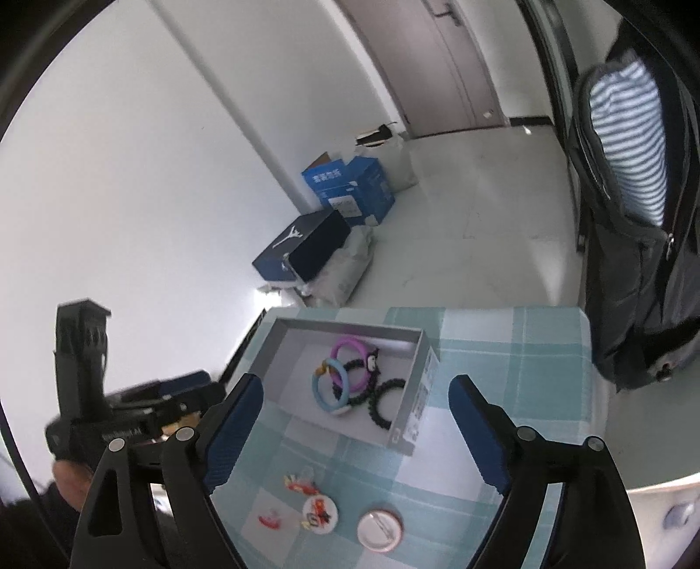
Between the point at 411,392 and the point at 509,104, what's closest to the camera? point at 411,392
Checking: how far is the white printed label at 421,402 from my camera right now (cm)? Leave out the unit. 20.9
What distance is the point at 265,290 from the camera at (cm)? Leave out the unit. 107.6
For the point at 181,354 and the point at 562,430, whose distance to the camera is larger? point at 181,354
